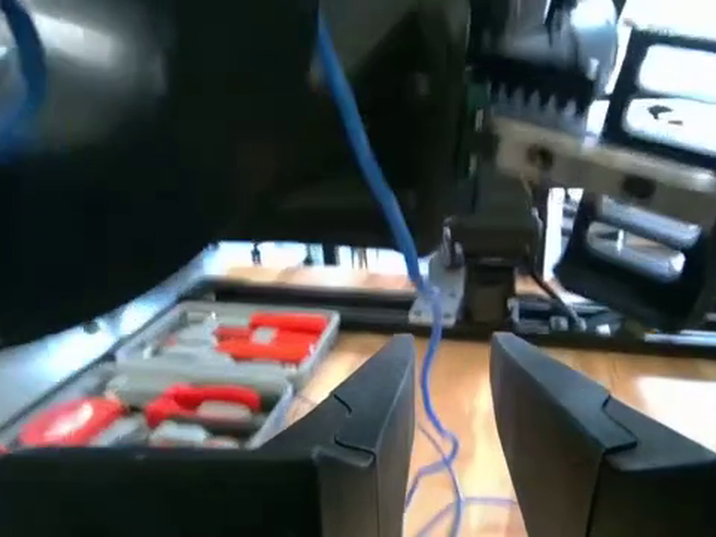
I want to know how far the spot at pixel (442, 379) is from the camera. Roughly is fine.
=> ~47 cm
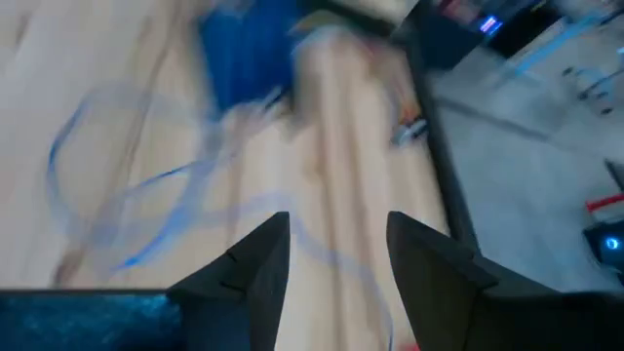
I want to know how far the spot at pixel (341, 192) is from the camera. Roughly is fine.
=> ~40 cm
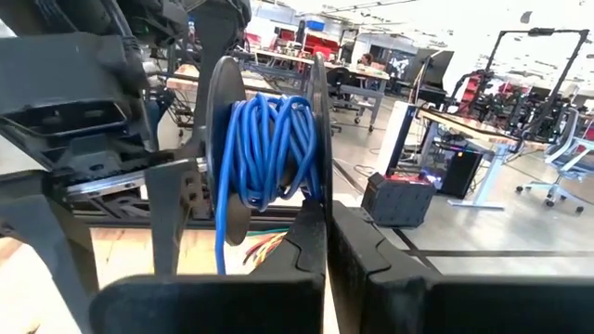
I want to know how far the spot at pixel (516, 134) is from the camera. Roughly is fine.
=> ~289 cm
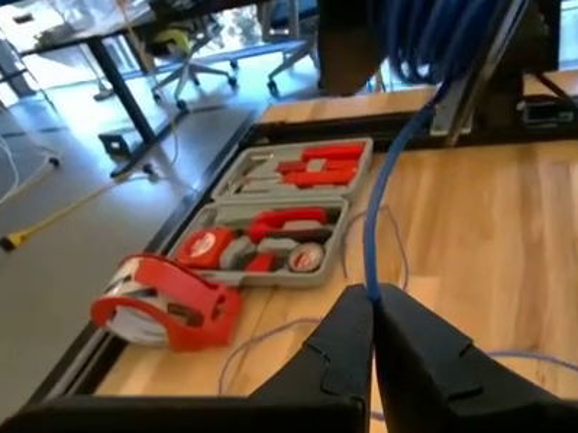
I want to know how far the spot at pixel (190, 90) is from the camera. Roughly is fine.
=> ~366 cm
